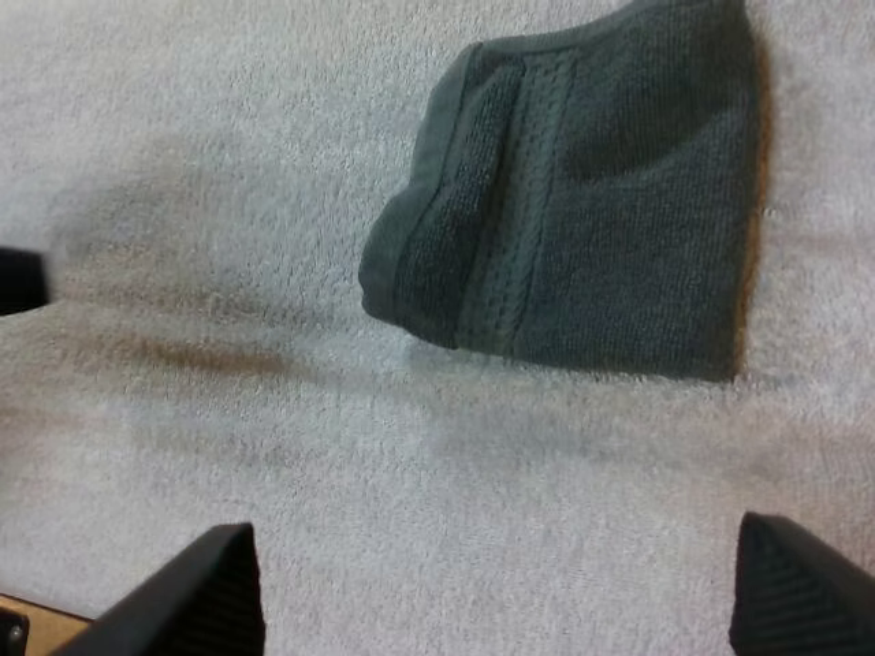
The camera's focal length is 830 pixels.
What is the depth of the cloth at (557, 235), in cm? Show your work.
Real size ≈ 15.3 cm
Edge pixels: (547, 363), (574, 28)
Apparent size = √((574 - 547)² + (363 - 28)²) = 336 px
Depth = focal length · real size / apparent size = 830 · 15.3 / 336 = 37.8 cm
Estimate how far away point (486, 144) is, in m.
0.385
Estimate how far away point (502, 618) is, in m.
0.367
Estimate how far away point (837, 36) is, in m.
0.339
